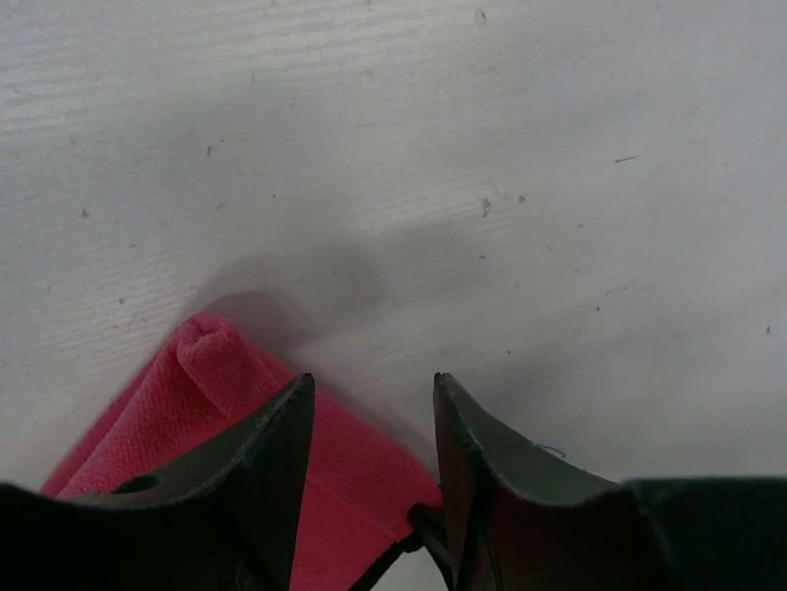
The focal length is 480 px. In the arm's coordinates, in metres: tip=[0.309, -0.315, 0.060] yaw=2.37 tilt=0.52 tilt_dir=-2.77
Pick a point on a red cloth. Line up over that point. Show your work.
Red cloth: at (205, 378)
Going straight down, the gripper lands at: (351, 319)
Offset right in the picture ≈ -0.052 m
Offset up in the picture ≈ -0.004 m
Picture right, in the arm's axes = (cos(yaw), sin(yaw)) = (cos(2.37), sin(2.37)) = (-0.717, 0.697)
Picture up, in the arm's axes = (-sin(yaw), cos(yaw)) = (-0.697, -0.717)
Move = offset right × picture right + offset up × picture up = -0.052 × (-0.717, 0.697) + (-0.004) × (-0.697, -0.717) = (0.040, -0.033) m
Goal = tip + move = (0.309, -0.315) + (0.040, -0.033) = (0.349, -0.348) m
Distance to move = √(0.040² + (-0.033)²) = 0.052 m
Lined up to begin with (within 0.02 m)? 0.052 ≥ 0.02, so no
